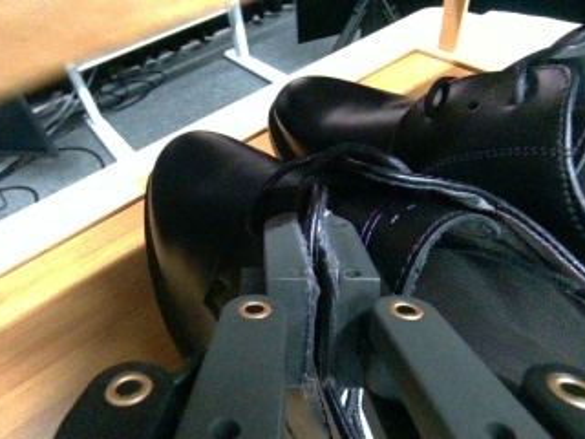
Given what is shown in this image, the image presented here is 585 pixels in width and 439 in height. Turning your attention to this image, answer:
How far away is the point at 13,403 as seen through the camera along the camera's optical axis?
192mm

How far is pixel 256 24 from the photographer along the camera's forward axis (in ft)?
7.92

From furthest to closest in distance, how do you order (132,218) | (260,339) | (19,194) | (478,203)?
(19,194)
(132,218)
(478,203)
(260,339)

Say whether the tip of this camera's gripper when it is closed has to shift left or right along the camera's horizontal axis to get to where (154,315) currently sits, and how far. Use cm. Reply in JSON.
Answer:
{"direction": "left", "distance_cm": 8.2}

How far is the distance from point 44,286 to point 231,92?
1.81 m

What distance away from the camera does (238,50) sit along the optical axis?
6.864 ft

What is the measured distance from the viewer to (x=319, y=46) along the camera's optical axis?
2.12m

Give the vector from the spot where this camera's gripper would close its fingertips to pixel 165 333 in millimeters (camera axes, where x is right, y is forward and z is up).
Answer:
(-73, 98, -56)

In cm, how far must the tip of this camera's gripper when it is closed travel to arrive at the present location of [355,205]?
1.9

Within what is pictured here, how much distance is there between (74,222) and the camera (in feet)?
0.90

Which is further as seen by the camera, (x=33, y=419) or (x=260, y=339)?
(x=33, y=419)

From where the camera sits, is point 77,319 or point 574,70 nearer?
point 574,70

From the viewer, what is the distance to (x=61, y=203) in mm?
288

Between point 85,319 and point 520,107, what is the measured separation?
232 mm

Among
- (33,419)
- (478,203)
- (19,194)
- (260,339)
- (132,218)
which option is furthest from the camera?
(19,194)

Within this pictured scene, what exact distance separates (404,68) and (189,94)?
1759 millimetres

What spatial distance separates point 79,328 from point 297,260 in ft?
0.62

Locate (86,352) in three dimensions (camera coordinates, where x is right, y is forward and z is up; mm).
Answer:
(-111, 207, -72)

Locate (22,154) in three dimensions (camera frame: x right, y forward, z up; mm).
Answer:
(-1053, 1474, 254)

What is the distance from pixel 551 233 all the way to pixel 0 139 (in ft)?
5.99

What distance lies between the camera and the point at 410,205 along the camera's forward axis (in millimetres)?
109

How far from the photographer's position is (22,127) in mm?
1359

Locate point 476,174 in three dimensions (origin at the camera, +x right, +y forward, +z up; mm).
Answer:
(58, 129, 14)

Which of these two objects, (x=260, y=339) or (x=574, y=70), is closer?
(x=260, y=339)

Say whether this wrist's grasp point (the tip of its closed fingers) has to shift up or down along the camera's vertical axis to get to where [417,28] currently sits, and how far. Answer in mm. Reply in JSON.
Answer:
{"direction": "up", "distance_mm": 206}

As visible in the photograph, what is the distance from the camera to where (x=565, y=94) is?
0.11m

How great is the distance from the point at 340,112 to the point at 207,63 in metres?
2.14
